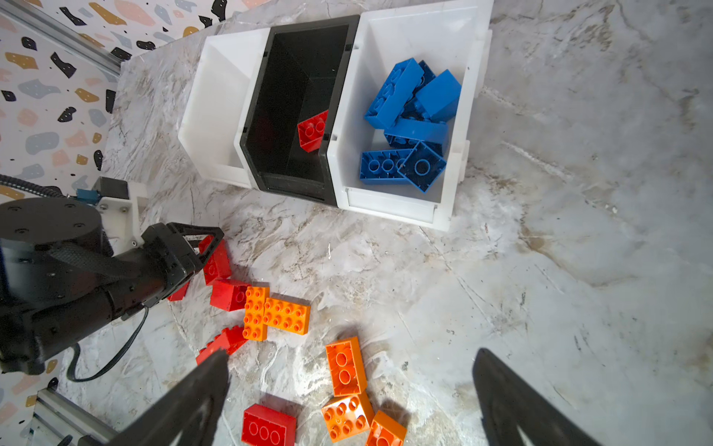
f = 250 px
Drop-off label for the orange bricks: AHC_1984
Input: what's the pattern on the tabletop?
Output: It has a marble-like pattern with grey and brownish veining.
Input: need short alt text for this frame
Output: Robot workspace with toy bricks and bins
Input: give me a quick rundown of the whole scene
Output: Three open bins sit side by side on a table, one holding blue toy bricks, one with a red brick, and one that looks empty. Loose red and orange bricks are scattered on the table below them. A dark robot arm reaches in from the left next to some of the red bricks.
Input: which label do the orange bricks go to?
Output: The orange bricks go to AHC_1984.
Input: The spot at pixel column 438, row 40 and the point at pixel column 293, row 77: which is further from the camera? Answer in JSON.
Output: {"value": "point at pixel column 293, row 77"}
